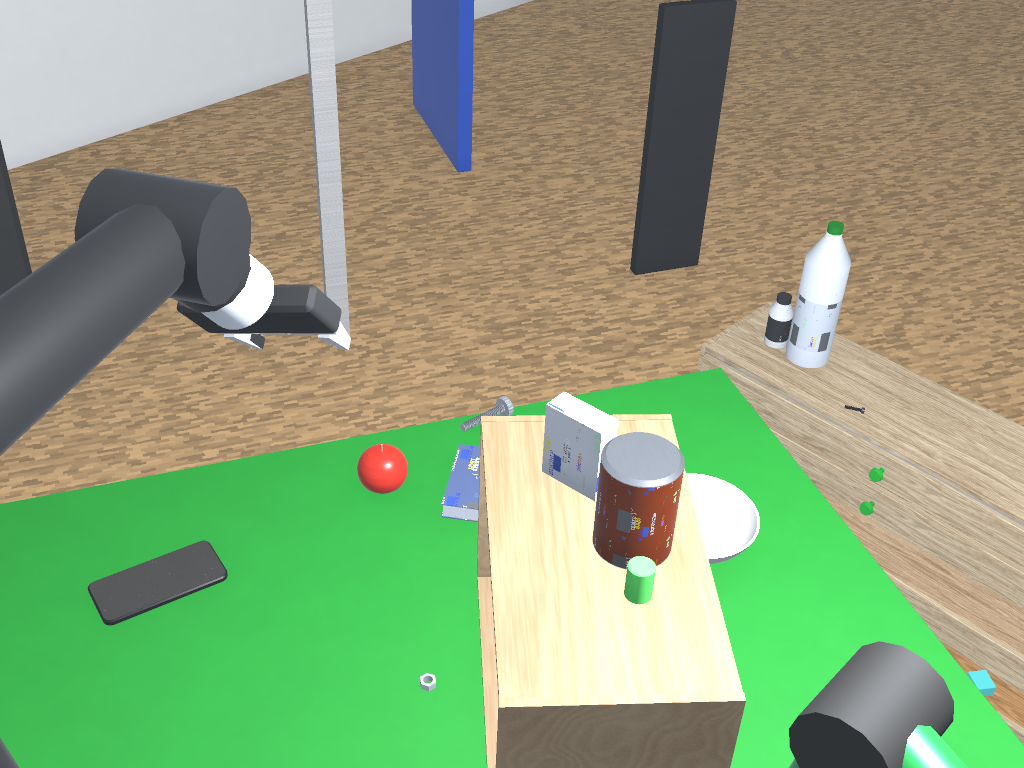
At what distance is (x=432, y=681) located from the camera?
4.254ft

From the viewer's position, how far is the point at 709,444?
1642 millimetres

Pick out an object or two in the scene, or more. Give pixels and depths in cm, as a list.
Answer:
- phone (156, 582): 139.6 cm
- cylinder (639, 580): 106.2 cm

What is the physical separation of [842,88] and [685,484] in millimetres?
3904

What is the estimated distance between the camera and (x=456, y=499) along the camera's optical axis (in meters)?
1.506

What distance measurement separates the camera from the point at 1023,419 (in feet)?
10.175

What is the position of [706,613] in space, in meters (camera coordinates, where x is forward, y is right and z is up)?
(1.075, 0.172, -0.203)

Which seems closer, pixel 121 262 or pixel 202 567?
pixel 121 262

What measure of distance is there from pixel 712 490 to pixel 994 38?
4424 mm

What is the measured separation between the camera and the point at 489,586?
140.8 cm

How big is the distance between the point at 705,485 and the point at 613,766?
0.548 meters

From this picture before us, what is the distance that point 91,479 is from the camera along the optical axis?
9.184 ft

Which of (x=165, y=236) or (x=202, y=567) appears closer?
(x=165, y=236)

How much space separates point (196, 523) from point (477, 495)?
34.5 centimetres

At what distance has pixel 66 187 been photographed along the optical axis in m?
3.891

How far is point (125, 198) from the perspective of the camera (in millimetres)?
928

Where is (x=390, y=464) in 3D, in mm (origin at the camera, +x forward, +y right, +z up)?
(1507, -151, -100)

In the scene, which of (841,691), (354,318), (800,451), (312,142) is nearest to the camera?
(841,691)
